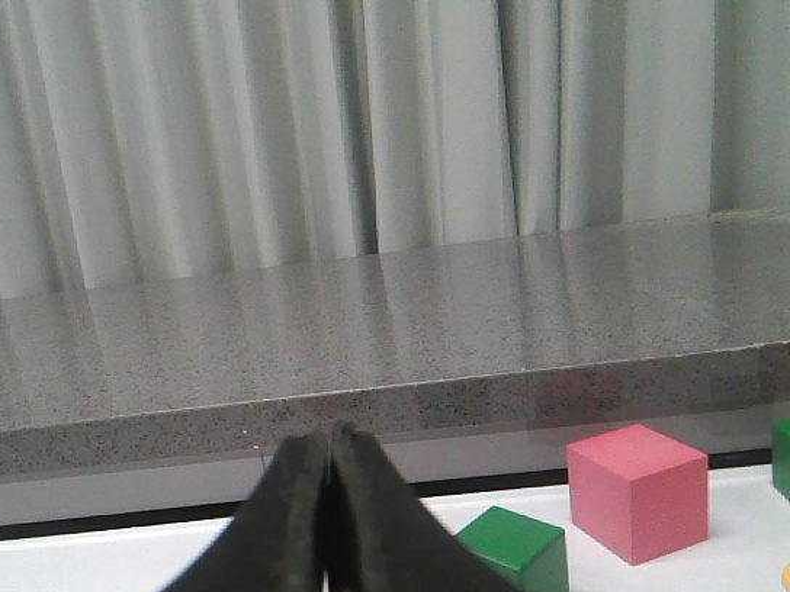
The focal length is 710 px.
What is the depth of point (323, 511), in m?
0.097
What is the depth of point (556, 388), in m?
0.529
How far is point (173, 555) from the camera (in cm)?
53.0
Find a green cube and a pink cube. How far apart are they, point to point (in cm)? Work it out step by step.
Green cube: pixel (523, 547), depth ~ 39.8 cm
Pink cube: pixel (639, 482), depth ~ 43.4 cm
Difference in the image plane ~ 8.4 cm
Depth difference = 43.4 - 39.8 = 3.6 cm
Distance = sqrt(difference in the image plane**2 + depth difference**2) = sqrt(8.4**2 + 3.6**2) = 9.1 cm
